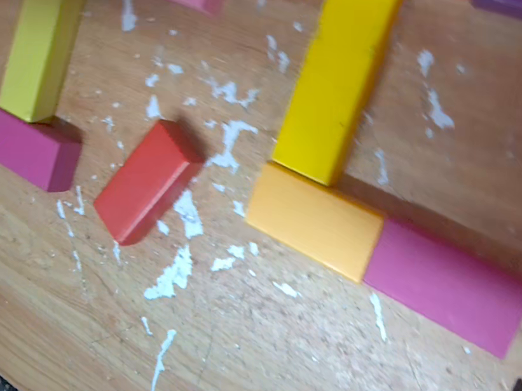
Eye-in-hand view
Q: Which direction, right or left, would a robot push the pink block at (462, 291) to get it to the dark red block at (144, 188)?
A: left
Q: Do you think the pink block at (462, 291) is too wide for the gripper fingers if they open to 40 mm?
A: no
Q: quick one: in the image, would the pink block at (462, 291) go down or up to get to the dark red block at (144, 188)?
A: up
Q: With the gripper camera view in mind, would the dark red block at (144, 188) be narrower than 20 mm?
A: no
